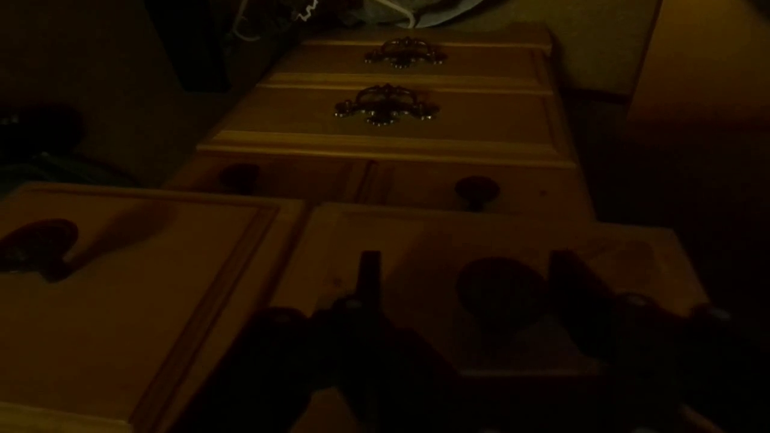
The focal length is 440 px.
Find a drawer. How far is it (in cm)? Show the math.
Position in the image: (538, 191)
Endpoints: (370, 179), (588, 195)
Size in pixels = sqrt((588 - 370)^2 + (195 - 179)^2) = 219 px
Physical size: about 17.6 cm
Distance from the camera = focal length * physical size / size in pixels = 440 * 17.6 / 219 = 35.4 cm
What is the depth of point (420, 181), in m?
0.37
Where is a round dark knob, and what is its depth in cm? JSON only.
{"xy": [477, 188], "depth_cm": 32.4}
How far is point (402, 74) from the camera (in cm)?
52.9
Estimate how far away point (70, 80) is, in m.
0.86
